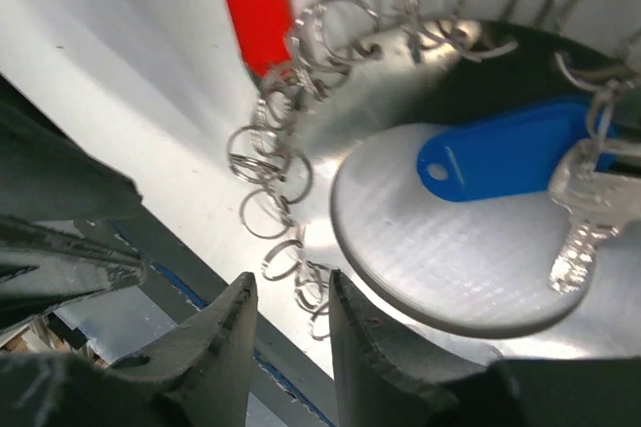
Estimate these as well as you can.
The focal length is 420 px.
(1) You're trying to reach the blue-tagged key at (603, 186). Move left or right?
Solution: It's right for the blue-tagged key at (603, 186).
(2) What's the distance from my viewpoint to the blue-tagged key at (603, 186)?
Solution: Roughly 10.3 cm from the viewpoint.
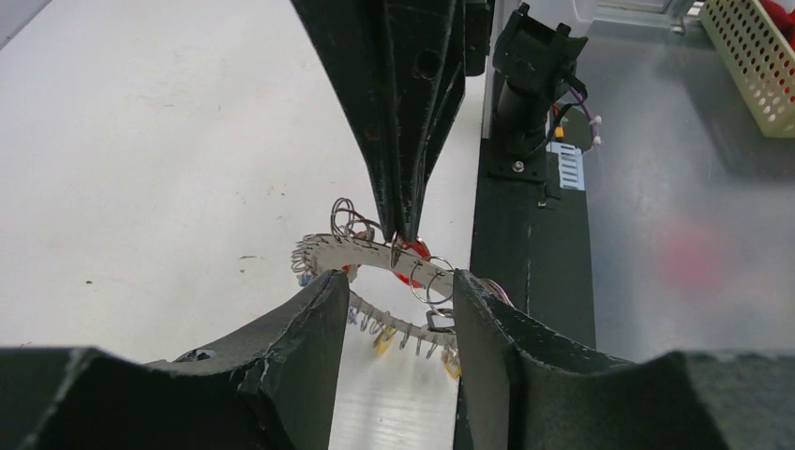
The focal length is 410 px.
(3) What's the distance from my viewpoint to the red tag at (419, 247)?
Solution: Roughly 18.6 cm from the viewpoint.
